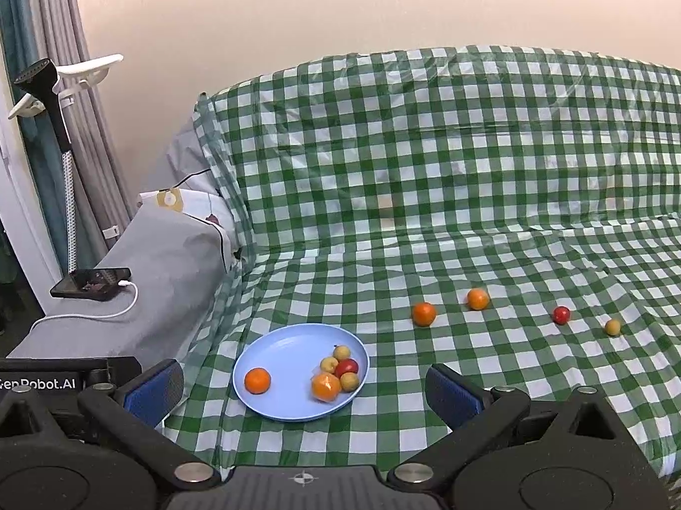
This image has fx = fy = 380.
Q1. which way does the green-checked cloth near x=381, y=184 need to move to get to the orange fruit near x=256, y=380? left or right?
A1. left

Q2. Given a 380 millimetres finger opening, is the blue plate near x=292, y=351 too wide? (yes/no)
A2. No.

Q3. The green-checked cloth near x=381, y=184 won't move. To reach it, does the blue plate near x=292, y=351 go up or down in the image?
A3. up

